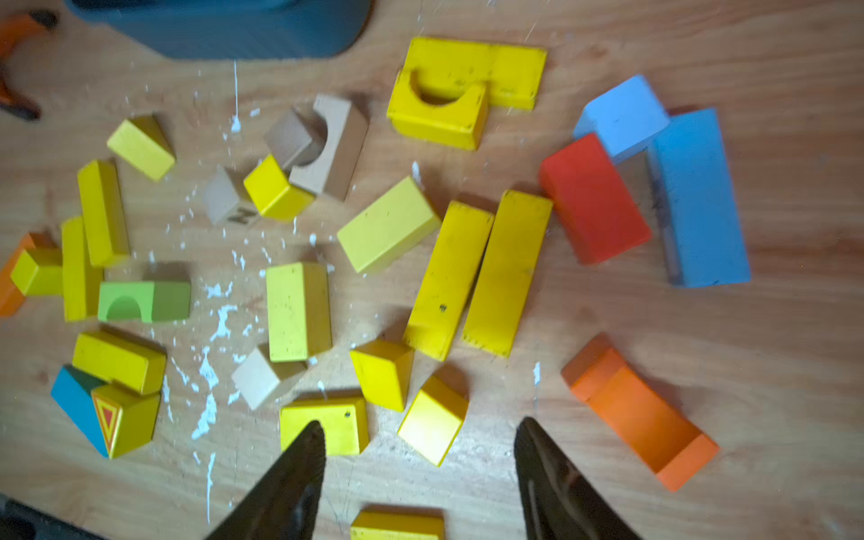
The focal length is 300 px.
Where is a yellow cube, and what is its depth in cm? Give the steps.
Location: (433, 420)
Edges: (410, 406), (458, 433)
Size in pixels = √((458 − 410)² + (433 − 406)²) = 55 px
True size ≈ 3.0 cm
Distance = focal length × true size ÷ size in pixels = 300 × 3.0 ÷ 55 = 16.4 cm
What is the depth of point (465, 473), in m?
0.193
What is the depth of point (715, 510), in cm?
15.9
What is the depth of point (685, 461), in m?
0.140
